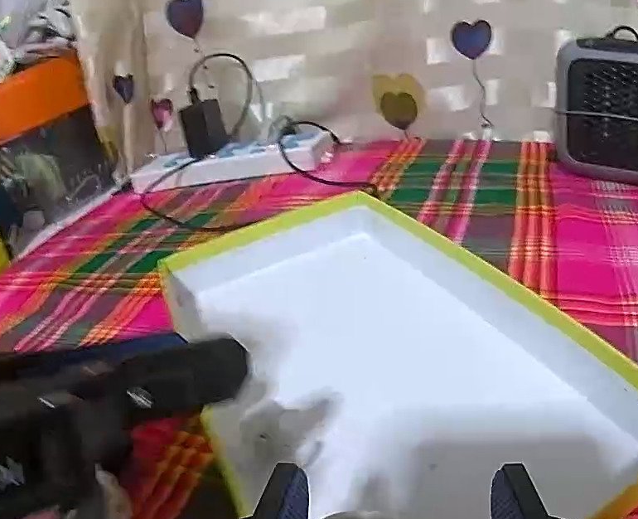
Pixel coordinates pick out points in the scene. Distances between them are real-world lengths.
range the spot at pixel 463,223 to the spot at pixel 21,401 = 0.34 metres.
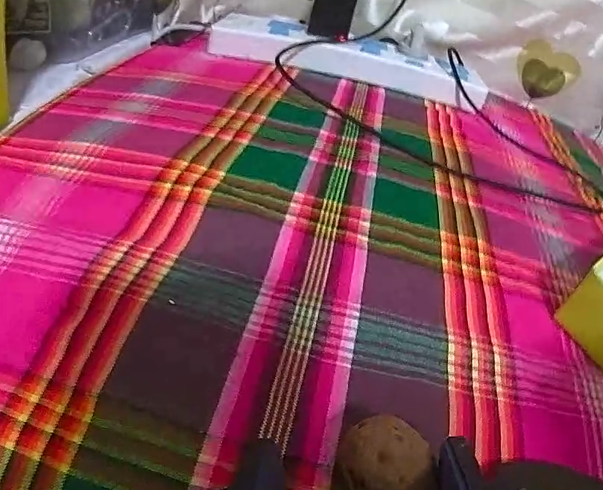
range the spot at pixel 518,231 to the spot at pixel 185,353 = 0.20 metres.
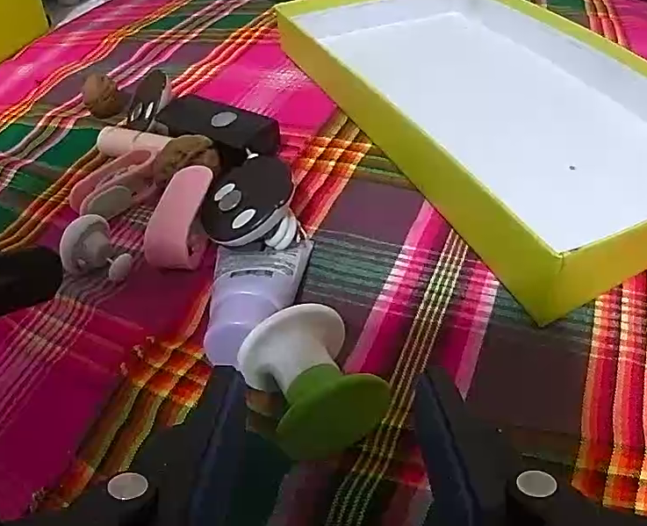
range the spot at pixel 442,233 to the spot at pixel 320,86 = 0.14 metres.
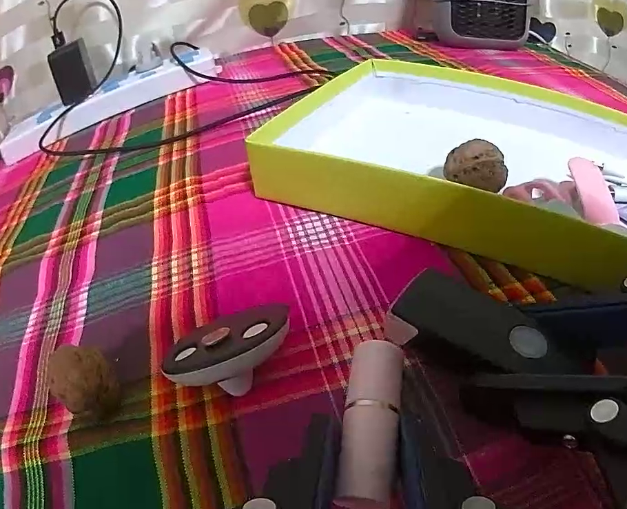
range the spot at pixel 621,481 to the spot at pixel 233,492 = 0.11 metres.
